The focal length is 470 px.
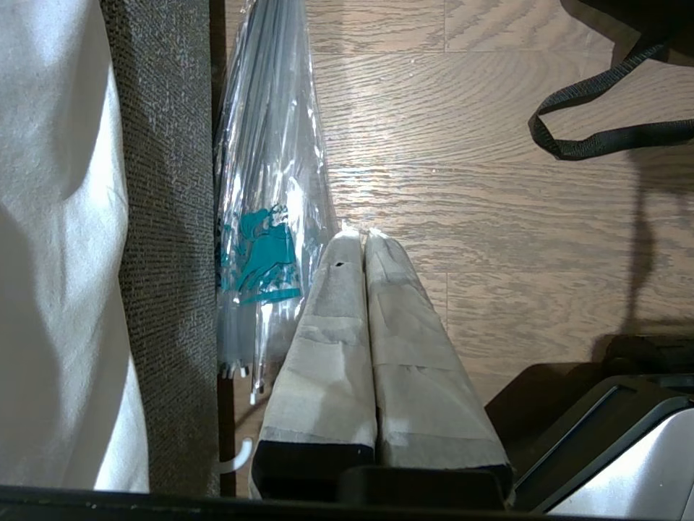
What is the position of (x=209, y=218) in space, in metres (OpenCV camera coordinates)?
(-0.129, -0.039, 0.432)

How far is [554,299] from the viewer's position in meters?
0.58

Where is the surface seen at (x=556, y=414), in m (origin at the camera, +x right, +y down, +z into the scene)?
(0.256, 0.190, 0.586)

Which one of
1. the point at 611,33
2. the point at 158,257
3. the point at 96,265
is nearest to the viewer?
the point at 96,265

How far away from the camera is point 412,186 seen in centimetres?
57.8

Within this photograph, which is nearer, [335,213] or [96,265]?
[96,265]

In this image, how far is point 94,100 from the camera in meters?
0.23

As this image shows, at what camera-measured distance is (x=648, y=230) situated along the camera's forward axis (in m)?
0.58

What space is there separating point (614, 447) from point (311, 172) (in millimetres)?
379

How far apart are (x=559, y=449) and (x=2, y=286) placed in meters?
0.39

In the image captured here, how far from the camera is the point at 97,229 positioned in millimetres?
221

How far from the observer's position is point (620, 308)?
58.5 cm

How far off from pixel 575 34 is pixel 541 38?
41mm

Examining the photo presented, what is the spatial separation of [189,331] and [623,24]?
1.964 ft

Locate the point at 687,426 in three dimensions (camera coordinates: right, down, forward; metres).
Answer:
(0.233, 0.114, 0.331)

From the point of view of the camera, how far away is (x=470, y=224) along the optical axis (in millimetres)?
580

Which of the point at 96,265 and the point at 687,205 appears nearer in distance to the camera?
the point at 96,265

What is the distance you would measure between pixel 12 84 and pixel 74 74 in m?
0.04

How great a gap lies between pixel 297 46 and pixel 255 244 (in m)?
0.24

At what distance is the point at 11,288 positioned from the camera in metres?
0.18

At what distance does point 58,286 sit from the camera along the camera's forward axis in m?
0.20

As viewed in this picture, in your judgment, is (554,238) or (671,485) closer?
(671,485)

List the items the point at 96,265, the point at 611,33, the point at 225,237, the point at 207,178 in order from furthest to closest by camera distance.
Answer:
1. the point at 611,33
2. the point at 225,237
3. the point at 207,178
4. the point at 96,265
